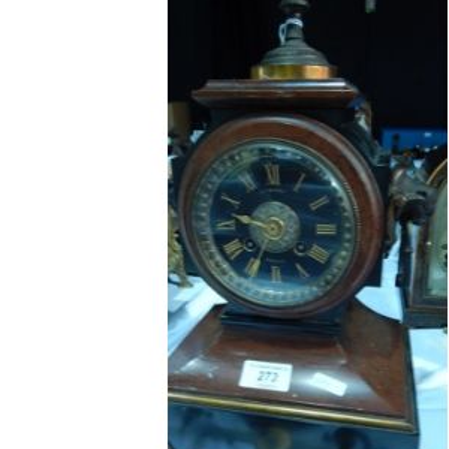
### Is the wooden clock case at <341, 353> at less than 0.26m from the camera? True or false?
False

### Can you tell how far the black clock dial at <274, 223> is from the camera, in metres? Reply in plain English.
From the lens, the black clock dial at <274, 223> is about 0.497m away.

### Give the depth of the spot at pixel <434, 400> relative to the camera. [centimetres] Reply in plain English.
The estimated depth of the spot at pixel <434, 400> from the camera is 64.2cm.

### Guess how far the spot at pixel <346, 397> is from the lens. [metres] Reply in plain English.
The camera is separated from the spot at pixel <346, 397> by 0.500m.

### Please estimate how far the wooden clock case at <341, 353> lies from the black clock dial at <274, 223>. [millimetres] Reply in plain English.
The distance from the wooden clock case at <341, 353> to the black clock dial at <274, 223> is 123mm.

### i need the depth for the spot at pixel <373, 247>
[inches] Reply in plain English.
In camera coordinates, the spot at pixel <373, 247> has a depth of 19.1in.

